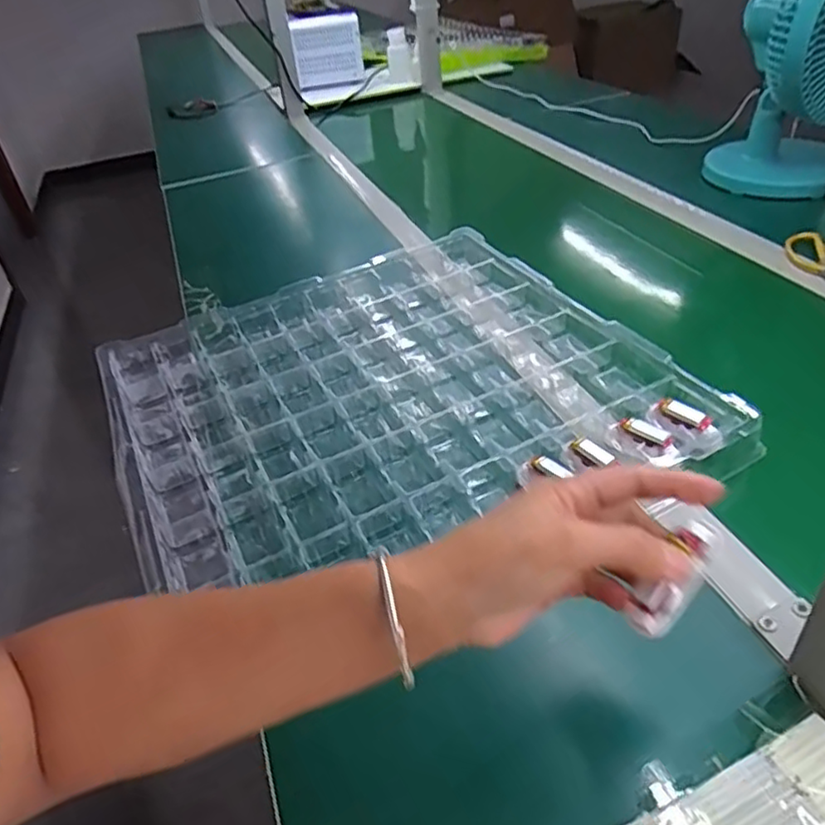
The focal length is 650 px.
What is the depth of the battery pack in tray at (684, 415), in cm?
52.4
